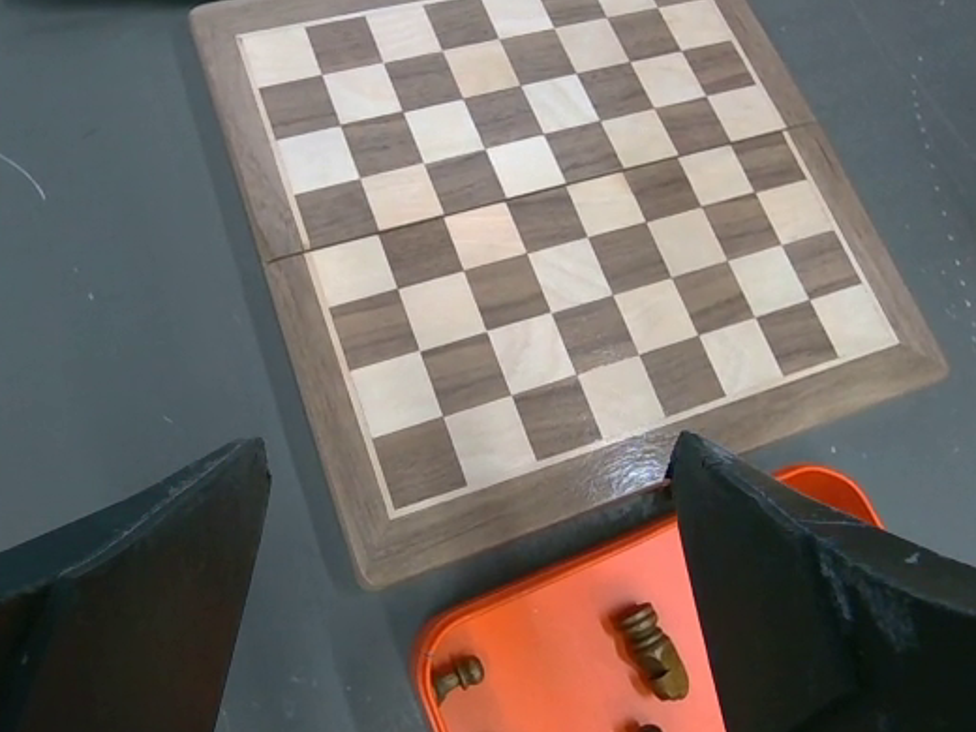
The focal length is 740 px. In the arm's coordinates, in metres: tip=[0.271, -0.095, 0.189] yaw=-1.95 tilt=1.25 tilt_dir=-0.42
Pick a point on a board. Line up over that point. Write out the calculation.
Board: pixel (562, 229)
Going straight down, the gripper lands at: (424, 550)
Error right in the picture ≈ 0.058 m
Error up in the picture ≈ 0.143 m
Picture right, in the arm's axes = (cos(yaw), sin(yaw)) = (cos(-1.95), sin(-1.95)) = (-0.370, -0.929)
Picture up, in the arm's axes = (-sin(yaw), cos(yaw)) = (0.929, -0.370)
Move = error right * picture right + error up * picture up = 0.058 * (-0.370, -0.929) + 0.143 * (0.929, -0.370) = (0.111, -0.107) m
New position = tip + move = (0.271, -0.095) + (0.111, -0.107) = (0.382, -0.202) m
Length of the move = sqrt(0.111^2 + (-0.107)^2) = 0.154 m
Lined up already (within 0.02 m)? 0.154 >= 0.02, so no
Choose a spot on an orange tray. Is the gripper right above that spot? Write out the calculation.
Orange tray: pixel (562, 699)
Going straight down, the gripper lands at: (424, 550)
Error right in the picture ≈ 0.058 m
Error up in the picture ≈ -0.054 m
Picture right, in the arm's axes = (cos(yaw), sin(yaw)) = (cos(-1.95), sin(-1.95)) = (-0.370, -0.929)
Picture up, in the arm's axes = (-sin(yaw), cos(yaw)) = (0.929, -0.370)
Move = error right * picture right + error up * picture up = 0.058 * (-0.370, -0.929) + (-0.054) * (0.929, -0.370) = (-0.072, -0.034) m
New position = tip + move = (0.271, -0.095) + (-0.072, -0.034) = (0.199, -0.129) m
Length of the move = sqrt((-0.072)^2 + (-0.034)^2) = 0.080 m
Lined up (within 0.02 m)? 0.080 >= 0.02, so no
